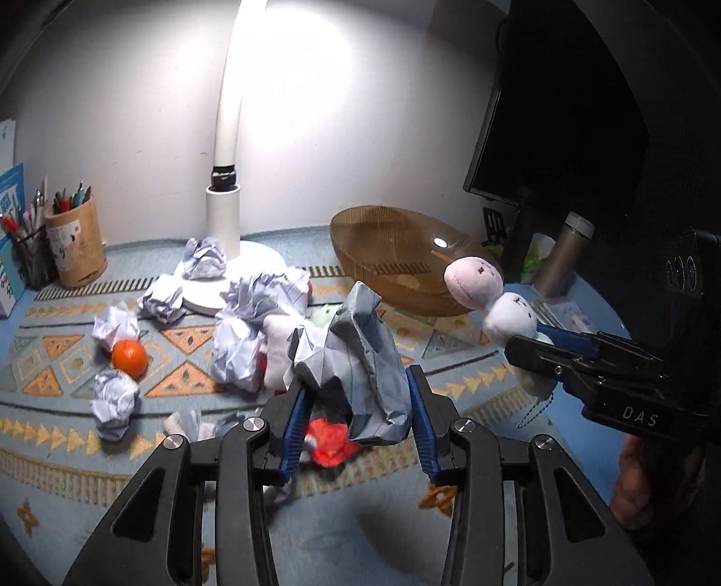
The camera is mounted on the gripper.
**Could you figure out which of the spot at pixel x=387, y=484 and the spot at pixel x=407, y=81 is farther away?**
spot at pixel x=407, y=81

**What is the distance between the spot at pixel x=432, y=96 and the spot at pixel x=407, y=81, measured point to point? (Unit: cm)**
5.5

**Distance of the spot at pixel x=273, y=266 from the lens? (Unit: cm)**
36.4

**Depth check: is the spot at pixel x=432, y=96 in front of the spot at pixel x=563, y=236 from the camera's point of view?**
yes

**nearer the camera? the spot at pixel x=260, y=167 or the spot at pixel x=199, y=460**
spot at pixel x=199, y=460

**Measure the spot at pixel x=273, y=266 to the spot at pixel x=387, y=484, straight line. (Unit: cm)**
29.8

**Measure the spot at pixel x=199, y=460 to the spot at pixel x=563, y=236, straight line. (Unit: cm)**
63.8

